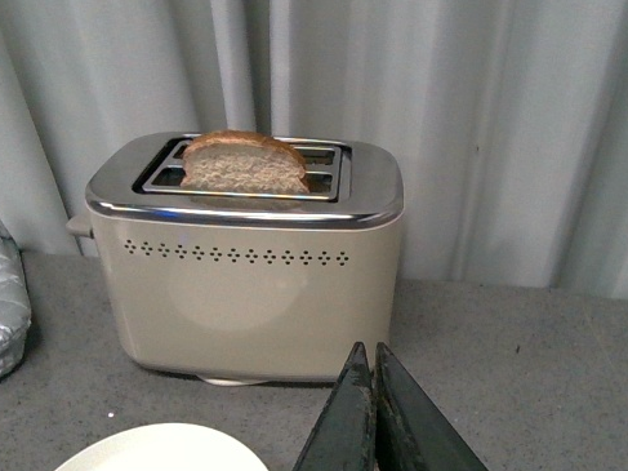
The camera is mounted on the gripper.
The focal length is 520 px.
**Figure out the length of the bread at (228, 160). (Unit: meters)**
Roughly 0.09 meters.

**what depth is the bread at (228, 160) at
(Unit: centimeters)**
Roughly 38 centimeters.

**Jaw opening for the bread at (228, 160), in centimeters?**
Roughly 4 centimeters.

